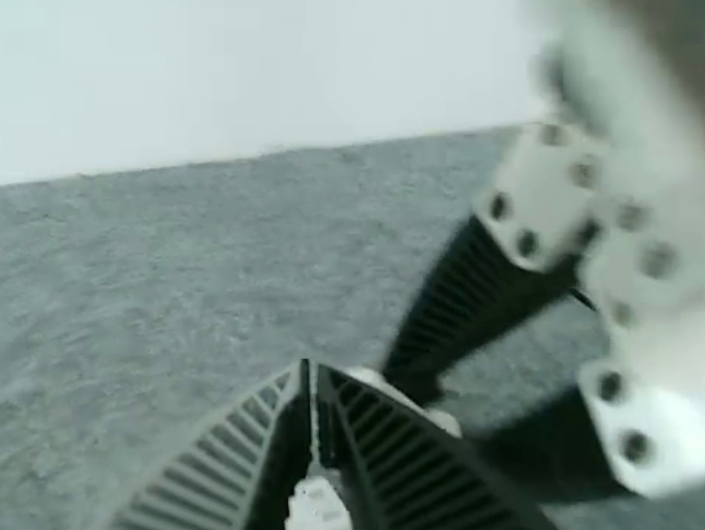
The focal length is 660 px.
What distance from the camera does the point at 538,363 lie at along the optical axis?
37.0cm

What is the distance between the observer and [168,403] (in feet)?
1.03

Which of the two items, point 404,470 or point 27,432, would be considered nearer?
point 404,470

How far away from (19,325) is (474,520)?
313 mm

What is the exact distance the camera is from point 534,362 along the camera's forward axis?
14.56 inches

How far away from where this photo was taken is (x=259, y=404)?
0.11 m

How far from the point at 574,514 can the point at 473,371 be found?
83mm

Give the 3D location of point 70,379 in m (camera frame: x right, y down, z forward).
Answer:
(-0.132, 0.054, 0.315)

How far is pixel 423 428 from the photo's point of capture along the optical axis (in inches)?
3.65

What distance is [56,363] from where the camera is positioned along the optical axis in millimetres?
321

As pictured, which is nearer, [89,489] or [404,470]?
[404,470]

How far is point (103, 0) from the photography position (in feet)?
1.43

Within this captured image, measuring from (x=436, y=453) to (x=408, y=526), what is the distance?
0.040 ft

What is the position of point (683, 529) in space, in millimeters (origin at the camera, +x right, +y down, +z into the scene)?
(165, 131, 330)

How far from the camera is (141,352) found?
334mm

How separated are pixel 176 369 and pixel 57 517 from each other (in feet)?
0.28

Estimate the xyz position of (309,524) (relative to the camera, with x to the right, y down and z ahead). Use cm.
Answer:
(-1.7, 10.5, 27.0)

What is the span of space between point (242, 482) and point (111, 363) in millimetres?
257

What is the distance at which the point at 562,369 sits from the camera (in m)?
0.37

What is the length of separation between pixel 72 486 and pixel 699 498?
1.004 feet
